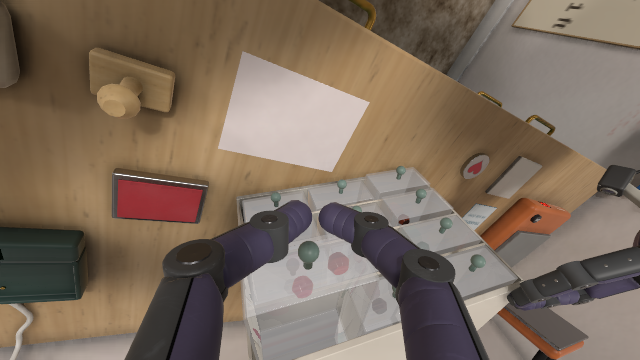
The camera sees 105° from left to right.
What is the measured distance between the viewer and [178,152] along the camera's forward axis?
26.4 cm

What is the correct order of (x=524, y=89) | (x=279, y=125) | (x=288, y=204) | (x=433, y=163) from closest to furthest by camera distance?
(x=288, y=204), (x=279, y=125), (x=433, y=163), (x=524, y=89)

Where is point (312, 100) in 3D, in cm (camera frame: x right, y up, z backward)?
(-0.8, 8.7, -27.3)

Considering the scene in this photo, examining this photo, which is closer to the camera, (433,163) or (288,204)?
(288,204)

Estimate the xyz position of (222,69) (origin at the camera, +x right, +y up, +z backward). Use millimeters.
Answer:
(-90, 102, -228)

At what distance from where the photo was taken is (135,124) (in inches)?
9.23

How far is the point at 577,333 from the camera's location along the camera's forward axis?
1.846 ft

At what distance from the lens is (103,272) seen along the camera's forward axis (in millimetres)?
334

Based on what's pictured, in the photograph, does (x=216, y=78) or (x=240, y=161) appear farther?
(x=240, y=161)

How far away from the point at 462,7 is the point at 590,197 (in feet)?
2.790

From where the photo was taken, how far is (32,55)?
0.185 m

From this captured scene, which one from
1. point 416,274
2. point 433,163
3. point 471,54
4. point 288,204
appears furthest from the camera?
point 471,54

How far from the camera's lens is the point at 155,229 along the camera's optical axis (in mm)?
316

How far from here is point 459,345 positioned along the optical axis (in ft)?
0.194

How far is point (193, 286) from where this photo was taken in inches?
2.79

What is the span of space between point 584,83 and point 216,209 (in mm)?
1116

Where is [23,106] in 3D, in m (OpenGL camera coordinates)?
(-0.241, 0.060, -0.202)

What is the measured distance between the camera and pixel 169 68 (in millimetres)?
216

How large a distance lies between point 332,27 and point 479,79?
111.1cm

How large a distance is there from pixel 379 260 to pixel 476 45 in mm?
1348

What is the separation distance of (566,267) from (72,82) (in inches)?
16.90

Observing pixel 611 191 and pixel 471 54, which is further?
pixel 471 54

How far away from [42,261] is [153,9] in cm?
28.6
